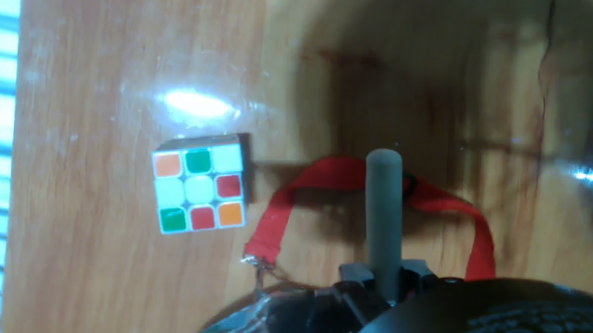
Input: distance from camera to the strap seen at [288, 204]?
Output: Roughly 35.3 centimeters.
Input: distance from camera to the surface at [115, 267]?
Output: Roughly 35.1 centimeters.
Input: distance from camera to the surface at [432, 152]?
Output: Roughly 36.0 centimeters.
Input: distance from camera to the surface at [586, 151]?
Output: Roughly 37.3 centimeters.
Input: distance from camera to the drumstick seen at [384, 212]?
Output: Roughly 16.4 centimeters.
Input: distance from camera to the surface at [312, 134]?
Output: Roughly 34.9 centimeters.
